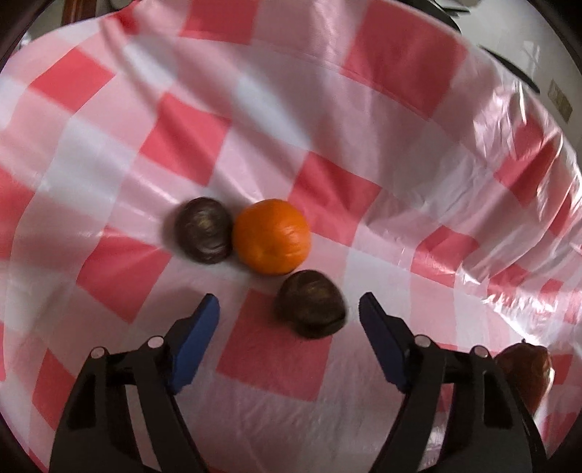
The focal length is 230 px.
**Question:** From the camera's view, compared with the dark brown round fruit at (204, 230), is the glossy plastic cloth at (320, 120) right or left?
**Answer:** Right.

**Question:** Looking at the gripper camera image, is the orange at (272, 237) wider than 7.8 centimetres? Return a boolean.
**Answer:** False

**Question:** Relative to where the glossy plastic cloth at (320, 120) is in the frame, is the orange at (272, 237) up or down?
**Answer:** Down.

**Question:** With respect to the orange at (272, 237), what is the relative position of the dark brown round fruit at (204, 230) along the camera's left/right, up/down and forward/back axes? Give it in centimetres.
**Answer:** Left by 4.1 centimetres / up by 0.4 centimetres / forward by 0.4 centimetres.

